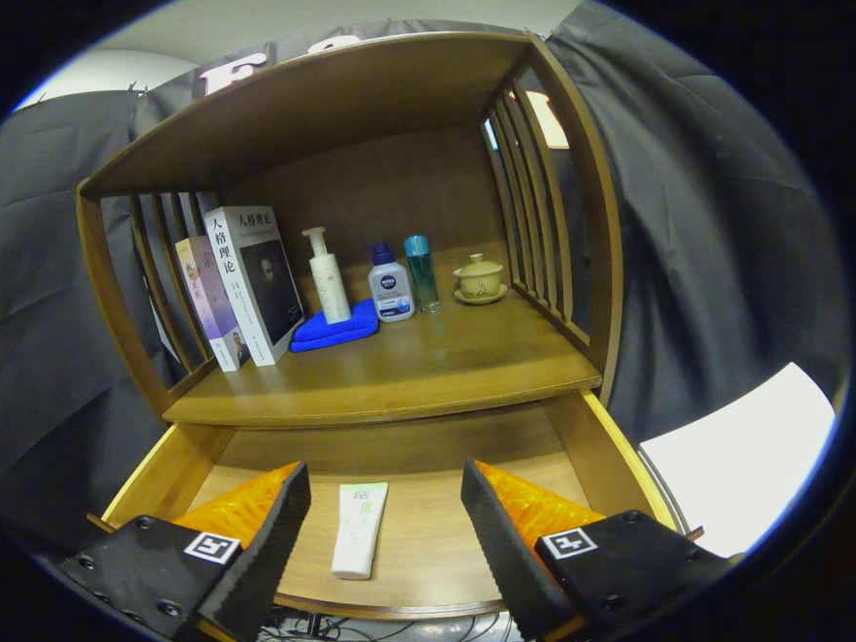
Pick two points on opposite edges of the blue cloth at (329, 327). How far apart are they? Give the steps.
Real size ≈ 13.1 cm
Edge pixels: (293, 338), (376, 315)
Apparent size = √((376 - 293)² + (338 - 315)²) = 86 px
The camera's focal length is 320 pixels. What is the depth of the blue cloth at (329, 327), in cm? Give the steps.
Distance from the camera = focal length · real size / apparent size = 320 · 13.1 / 86 = 48.7 cm
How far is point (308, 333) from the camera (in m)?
0.466
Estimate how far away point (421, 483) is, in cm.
31.4
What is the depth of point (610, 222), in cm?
17.9
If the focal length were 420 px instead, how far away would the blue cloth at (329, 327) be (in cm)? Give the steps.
Distance from the camera = focal length · real size / apparent size = 420 · 13.1 / 86 = 64.0 cm
